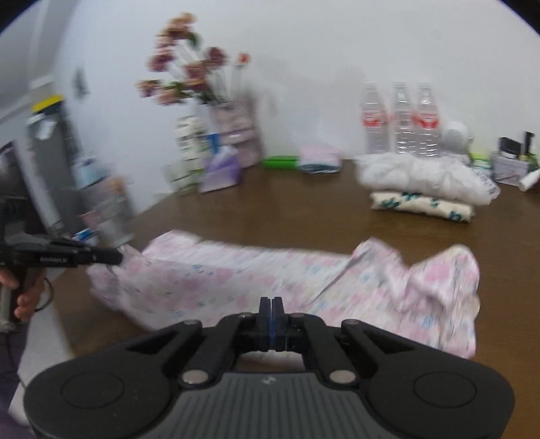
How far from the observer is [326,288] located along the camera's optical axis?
0.29 metres

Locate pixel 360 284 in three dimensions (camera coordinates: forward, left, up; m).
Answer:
(0.281, -0.107, -0.048)

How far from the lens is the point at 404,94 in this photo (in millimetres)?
478

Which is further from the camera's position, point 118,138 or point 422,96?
point 118,138

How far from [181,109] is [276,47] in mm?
548

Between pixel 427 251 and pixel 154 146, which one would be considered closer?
pixel 427 251

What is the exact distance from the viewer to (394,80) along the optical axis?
0.49 m

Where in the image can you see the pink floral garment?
(236, 284)

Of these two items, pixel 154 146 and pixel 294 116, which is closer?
pixel 294 116

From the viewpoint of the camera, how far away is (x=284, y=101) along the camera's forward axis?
70.9 cm

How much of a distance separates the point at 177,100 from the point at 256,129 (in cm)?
29.7

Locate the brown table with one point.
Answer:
(270, 209)

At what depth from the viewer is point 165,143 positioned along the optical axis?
1154 mm

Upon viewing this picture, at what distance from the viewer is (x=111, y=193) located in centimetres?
50.1

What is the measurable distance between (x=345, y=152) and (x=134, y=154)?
1344 mm

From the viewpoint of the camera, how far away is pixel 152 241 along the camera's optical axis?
1.708ft

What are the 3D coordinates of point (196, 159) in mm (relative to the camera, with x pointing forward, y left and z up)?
(749, 234, 266)

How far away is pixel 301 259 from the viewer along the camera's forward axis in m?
0.34

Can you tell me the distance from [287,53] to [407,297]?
0.73 meters
